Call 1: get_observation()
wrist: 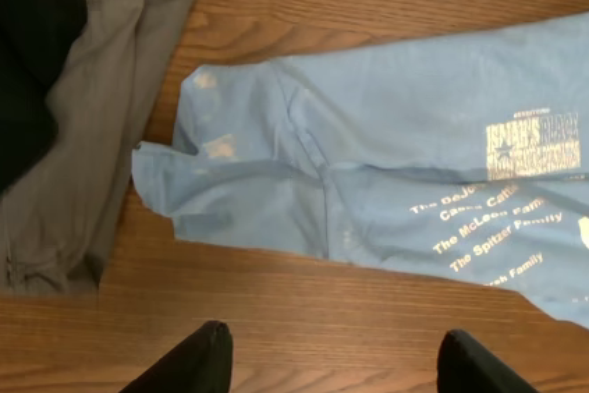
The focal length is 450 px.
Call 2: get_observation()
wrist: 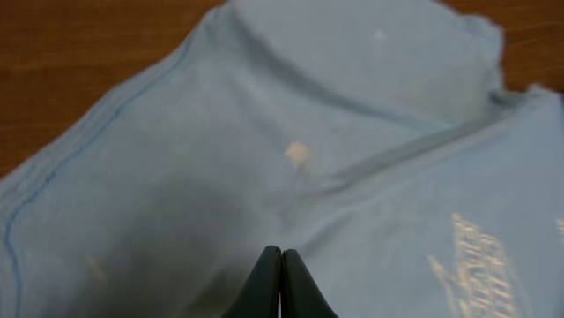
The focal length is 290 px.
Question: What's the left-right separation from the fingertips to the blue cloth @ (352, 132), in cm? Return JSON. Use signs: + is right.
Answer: {"right_cm": 4.8}

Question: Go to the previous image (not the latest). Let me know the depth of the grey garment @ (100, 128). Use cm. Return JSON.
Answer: {"estimate_cm": 27.1}

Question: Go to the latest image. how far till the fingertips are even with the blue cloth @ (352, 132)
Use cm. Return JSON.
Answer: {"estimate_cm": 11.1}

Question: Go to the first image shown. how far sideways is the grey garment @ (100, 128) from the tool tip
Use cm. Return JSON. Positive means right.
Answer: {"right_cm": -14.3}

